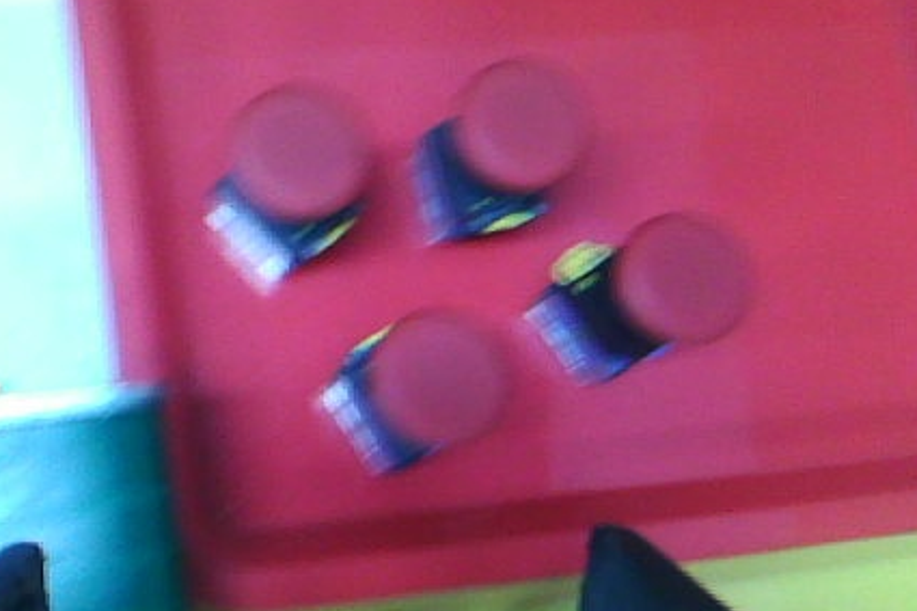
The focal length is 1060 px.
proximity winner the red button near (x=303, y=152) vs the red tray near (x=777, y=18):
red button
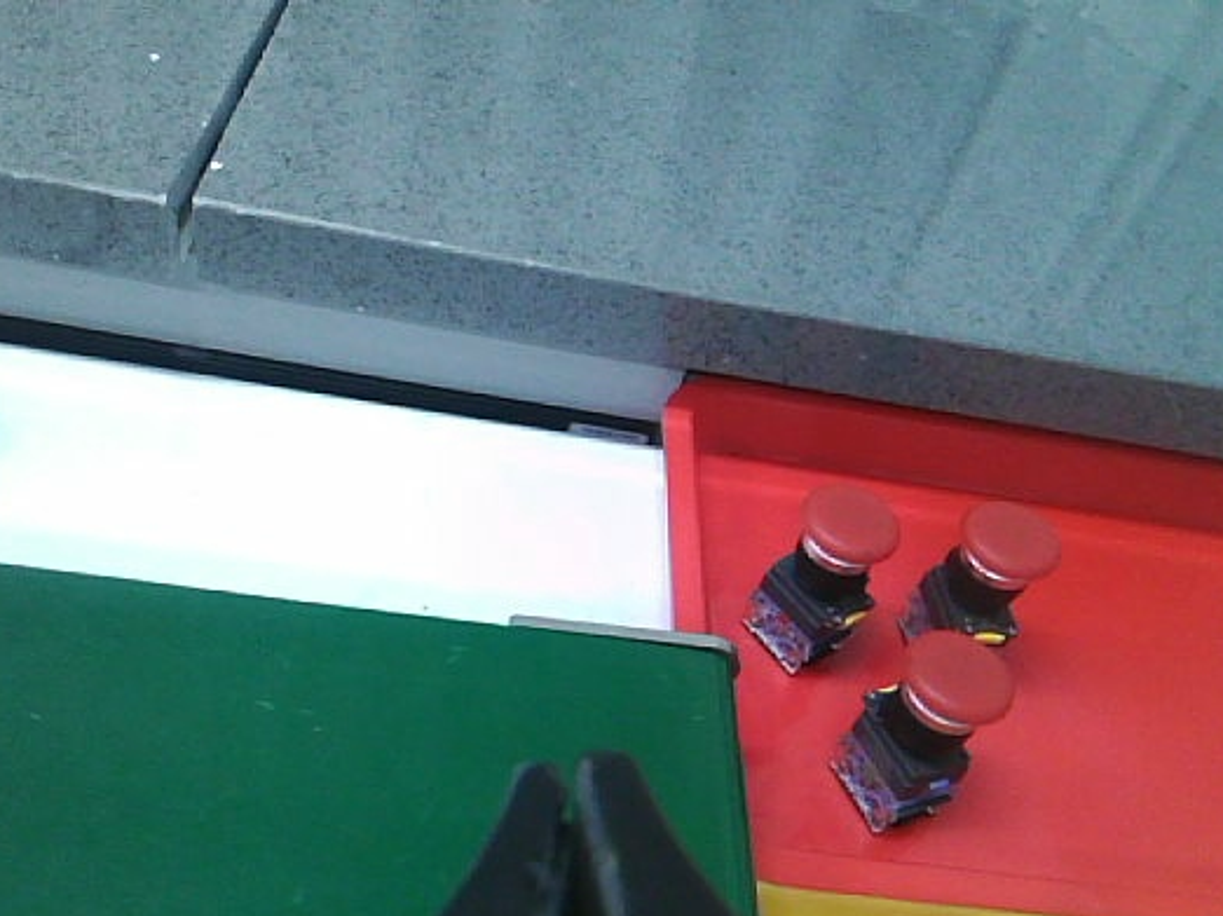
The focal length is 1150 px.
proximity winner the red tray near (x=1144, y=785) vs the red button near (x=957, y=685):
red button
